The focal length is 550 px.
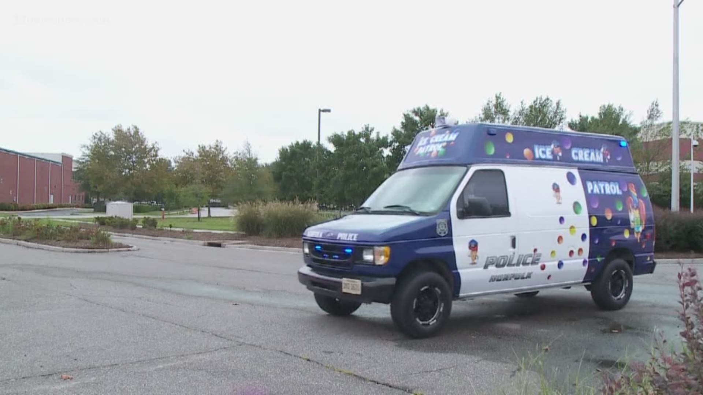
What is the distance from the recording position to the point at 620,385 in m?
3.12

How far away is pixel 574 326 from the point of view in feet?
23.9

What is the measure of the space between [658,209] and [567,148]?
13.8 m

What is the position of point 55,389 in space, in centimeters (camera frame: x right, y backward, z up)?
(-248, -458, -161)

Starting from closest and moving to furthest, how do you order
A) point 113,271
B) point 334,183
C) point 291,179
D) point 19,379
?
point 19,379
point 113,271
point 334,183
point 291,179

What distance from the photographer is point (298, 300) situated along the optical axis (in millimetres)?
8938

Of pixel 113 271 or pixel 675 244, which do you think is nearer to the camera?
pixel 113 271

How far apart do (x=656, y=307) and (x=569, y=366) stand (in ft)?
13.8

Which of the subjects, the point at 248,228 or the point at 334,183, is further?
the point at 334,183

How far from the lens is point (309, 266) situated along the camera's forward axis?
23.2 feet

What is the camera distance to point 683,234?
18062 mm

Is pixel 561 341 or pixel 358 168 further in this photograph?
pixel 358 168

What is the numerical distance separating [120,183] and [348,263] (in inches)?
2613

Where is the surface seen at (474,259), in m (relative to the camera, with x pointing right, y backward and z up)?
(1.51, -6.72, -0.77)

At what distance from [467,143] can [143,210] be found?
6738cm

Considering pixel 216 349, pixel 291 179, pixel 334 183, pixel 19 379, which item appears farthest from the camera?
pixel 291 179

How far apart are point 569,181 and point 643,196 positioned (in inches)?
79.7

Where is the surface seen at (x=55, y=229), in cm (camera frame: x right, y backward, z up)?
(-1100, -2033, -118)

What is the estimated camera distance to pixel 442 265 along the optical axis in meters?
6.50

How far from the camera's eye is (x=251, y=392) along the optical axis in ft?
14.8

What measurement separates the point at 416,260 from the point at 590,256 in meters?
3.08

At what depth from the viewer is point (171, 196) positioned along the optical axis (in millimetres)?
52656

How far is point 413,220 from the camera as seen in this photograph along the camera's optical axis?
20.8 ft
